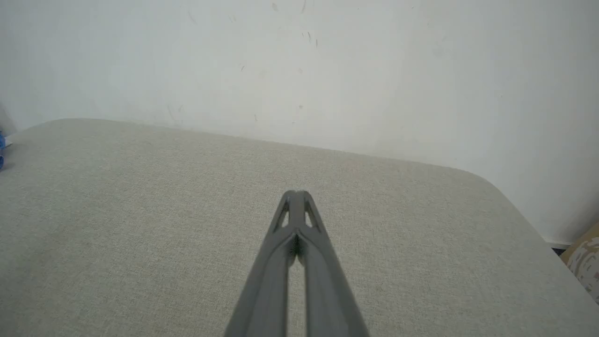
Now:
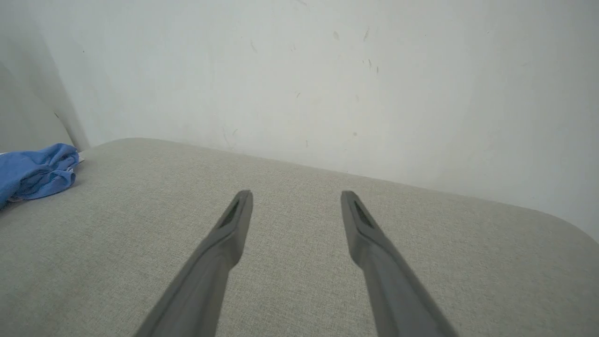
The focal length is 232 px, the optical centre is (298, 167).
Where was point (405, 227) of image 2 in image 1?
[337, 185]
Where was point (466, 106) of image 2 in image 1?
[396, 77]
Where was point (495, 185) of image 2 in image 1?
[423, 149]
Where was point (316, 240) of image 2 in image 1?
[257, 201]
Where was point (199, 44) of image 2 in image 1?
[133, 13]
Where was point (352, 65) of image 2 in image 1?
[293, 38]
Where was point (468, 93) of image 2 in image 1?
[398, 66]
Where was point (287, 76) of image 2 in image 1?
[230, 49]
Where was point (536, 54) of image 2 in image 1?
[453, 29]
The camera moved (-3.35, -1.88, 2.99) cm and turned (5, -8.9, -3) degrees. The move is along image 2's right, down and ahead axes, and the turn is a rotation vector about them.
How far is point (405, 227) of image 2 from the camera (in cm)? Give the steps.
Match in image 1: (337, 185)
Lens distortion: small
Without the rotation = (337, 185) rotated by (-5, 8.9, 3) degrees = (374, 210)
Shift in x = 374 - 405 = -31 px
Pixels from centre = 374 - 298 = 76 px
Depth = (focal length * move right - pixels from centre * move ahead) / shift = (232 * (-3.35) - 76 * 2.99) / (-31) = (-777.2 - 227.24) / (-31) = -1004.44 / (-31) = 32.4 cm
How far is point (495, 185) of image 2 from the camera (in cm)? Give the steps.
Match in image 1: (423, 149)
Lens distortion: too large to triangulate
Depth: about 53.0 cm
